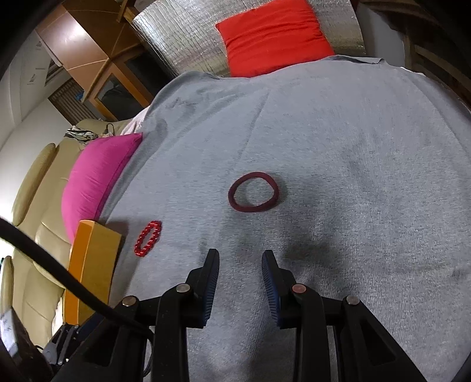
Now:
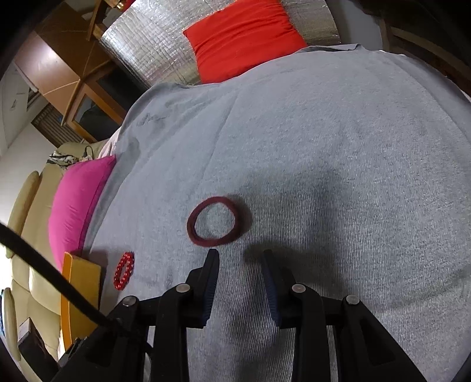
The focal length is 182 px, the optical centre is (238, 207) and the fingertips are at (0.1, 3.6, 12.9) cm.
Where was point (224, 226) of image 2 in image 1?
[262, 197]
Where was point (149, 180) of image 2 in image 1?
[180, 157]
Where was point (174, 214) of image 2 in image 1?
[212, 186]
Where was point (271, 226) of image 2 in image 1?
[303, 199]
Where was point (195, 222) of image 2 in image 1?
[234, 192]
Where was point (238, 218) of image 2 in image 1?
[276, 191]
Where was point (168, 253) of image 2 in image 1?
[203, 219]
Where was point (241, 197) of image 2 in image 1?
[278, 175]
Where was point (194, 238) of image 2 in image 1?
[234, 205]
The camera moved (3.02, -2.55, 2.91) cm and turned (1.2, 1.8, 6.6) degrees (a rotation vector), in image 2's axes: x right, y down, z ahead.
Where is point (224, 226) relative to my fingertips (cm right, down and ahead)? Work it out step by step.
Match in image 1: (262, 197)
Lens distortion: small
Without the rotation = (262, 197) rotated by (-1.2, -1.8, -6.6) degrees = (255, 198)
Shift in x = 255 - 224 = 31 px
Pixels from centre = 255 - 238 = 17 px
Depth = (focal length * move right - pixels from centre * move ahead) / shift = (182 * 3.02 - 17 * 2.91) / 31 = (549.64 - 49.47) / 31 = 500.17 / 31 = 16.1 cm
Right of the camera = (x - centre x) * depth / focal length = (224 - 238) * 16.1 / 182 = -1.2 cm
Down from the camera = (y - centre y) * depth / focal length = (226 - 207) * 16.1 / 182 = 1.7 cm
From the fingertips = (right, down, depth) - fingertips = (-1.2, 1.7, 16.1) - (0.1, 3.6, 12.9) = (-1.3, -1.9, 3.2) cm
Between the fingers? no
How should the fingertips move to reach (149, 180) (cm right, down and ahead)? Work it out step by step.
Match in image 1: (180, 157)
Lens distortion: too large to triangulate
Depth ≈ 30.3 cm
Right of the camera ≈ -16.4 cm
Down from the camera ≈ -5.1 cm
From the fingertips = (right, down, depth) - fingertips = (-16.4, -5.1, 30.3) - (0.1, 3.6, 12.9) = (-16.5, -8.7, 17.4) cm
Between the fingers? no
